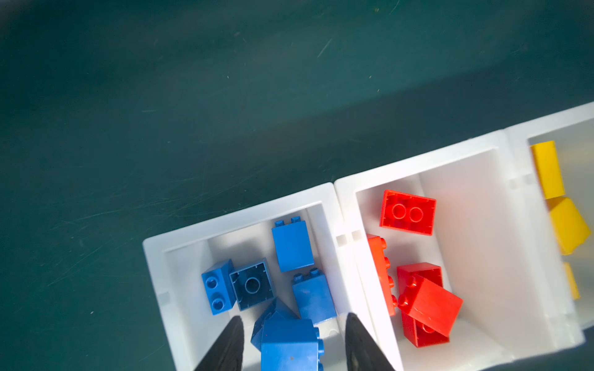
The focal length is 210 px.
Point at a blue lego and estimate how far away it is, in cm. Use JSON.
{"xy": [291, 237], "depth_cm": 19.1}
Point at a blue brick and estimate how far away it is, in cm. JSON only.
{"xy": [310, 286], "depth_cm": 19.0}
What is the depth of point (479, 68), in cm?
22.2
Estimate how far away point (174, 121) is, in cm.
20.6
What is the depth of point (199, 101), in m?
0.208
